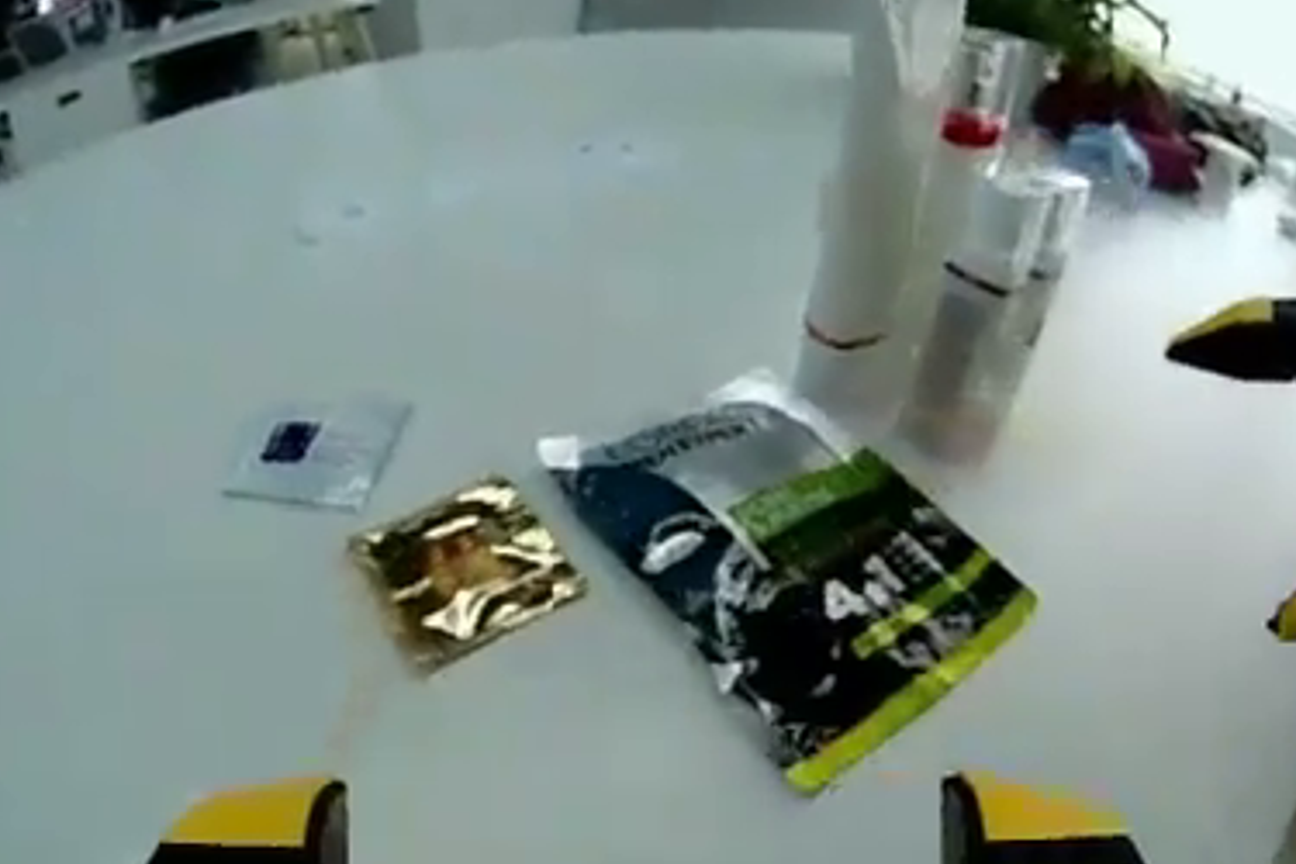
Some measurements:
If the small white sachet at (316,454) were picked up and set down at the dark green-and-black pouch, it would have traveled across the image to the right.
If the robot picked up the small gold sachet at (461,571), it would carry it to the dark green-and-black pouch by moving it to the right in the frame.
